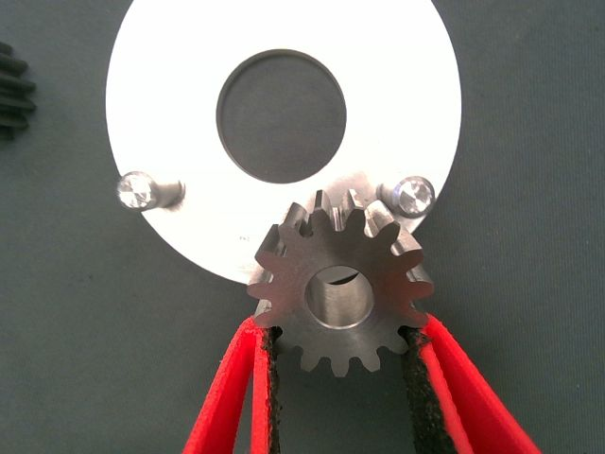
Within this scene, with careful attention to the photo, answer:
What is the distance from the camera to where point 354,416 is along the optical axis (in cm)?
16.7

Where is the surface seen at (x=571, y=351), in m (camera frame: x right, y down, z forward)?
(0.117, 0.052, 0.159)

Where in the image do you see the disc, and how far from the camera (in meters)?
(283,57), 0.140 meters

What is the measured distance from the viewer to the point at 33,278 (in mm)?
160

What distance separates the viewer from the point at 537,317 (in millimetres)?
157

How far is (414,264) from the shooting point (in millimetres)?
77

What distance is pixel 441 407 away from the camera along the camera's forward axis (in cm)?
6.6

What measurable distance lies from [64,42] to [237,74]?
0.071 meters

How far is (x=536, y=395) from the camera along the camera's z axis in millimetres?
163

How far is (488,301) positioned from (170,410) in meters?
0.152

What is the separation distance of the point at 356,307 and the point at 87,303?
133 millimetres

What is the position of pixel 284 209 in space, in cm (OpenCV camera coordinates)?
(-0.9, -1.0, 14.7)

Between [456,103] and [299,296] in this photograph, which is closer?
[299,296]

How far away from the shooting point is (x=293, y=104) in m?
0.143

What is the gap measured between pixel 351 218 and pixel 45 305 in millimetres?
157

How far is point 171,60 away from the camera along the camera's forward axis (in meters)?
0.137

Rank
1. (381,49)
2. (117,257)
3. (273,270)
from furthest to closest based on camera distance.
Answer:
(117,257) → (381,49) → (273,270)
